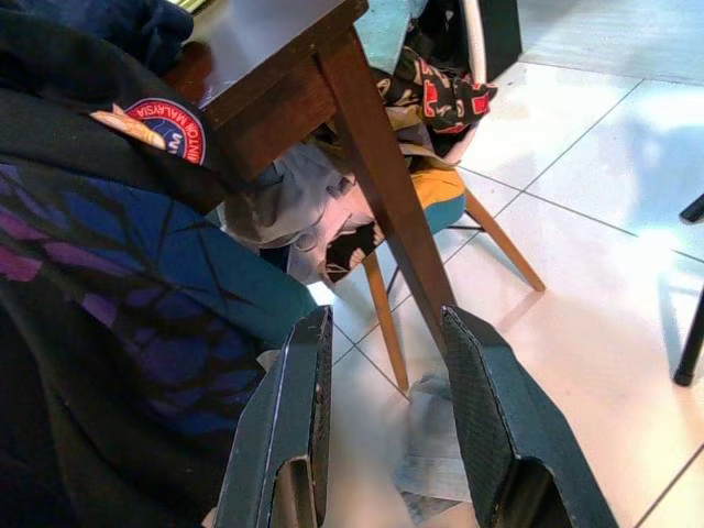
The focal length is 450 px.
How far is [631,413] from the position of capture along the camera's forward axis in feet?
2.346

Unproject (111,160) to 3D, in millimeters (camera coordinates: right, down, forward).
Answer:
(-139, -56, 257)

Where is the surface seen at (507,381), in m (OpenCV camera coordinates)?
(0.028, 0.022, 0.079)

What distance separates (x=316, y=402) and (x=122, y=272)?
0.212m

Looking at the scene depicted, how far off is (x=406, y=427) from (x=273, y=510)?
0.837 metres

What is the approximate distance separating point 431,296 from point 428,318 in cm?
8.0

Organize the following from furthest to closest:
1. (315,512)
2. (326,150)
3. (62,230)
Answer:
(326,150) > (62,230) > (315,512)

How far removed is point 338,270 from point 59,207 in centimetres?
38.9

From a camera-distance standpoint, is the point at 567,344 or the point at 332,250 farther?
the point at 567,344

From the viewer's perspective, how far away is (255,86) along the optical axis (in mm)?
321

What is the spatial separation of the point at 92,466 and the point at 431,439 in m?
0.644

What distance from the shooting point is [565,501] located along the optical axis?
63 mm

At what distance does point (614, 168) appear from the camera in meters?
1.072

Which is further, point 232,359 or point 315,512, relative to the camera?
point 232,359

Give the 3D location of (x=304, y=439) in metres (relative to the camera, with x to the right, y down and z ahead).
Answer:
(-0.007, 0.028, 0.068)

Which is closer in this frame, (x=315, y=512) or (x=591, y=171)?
(x=315, y=512)

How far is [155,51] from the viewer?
1.306 feet

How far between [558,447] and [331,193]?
1.765 ft

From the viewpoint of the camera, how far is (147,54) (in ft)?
1.293

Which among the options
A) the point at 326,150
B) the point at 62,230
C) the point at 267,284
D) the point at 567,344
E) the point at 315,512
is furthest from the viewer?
the point at 567,344

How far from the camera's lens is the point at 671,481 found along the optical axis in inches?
25.28

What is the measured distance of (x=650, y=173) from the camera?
1.023 meters

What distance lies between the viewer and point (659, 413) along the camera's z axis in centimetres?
70.3
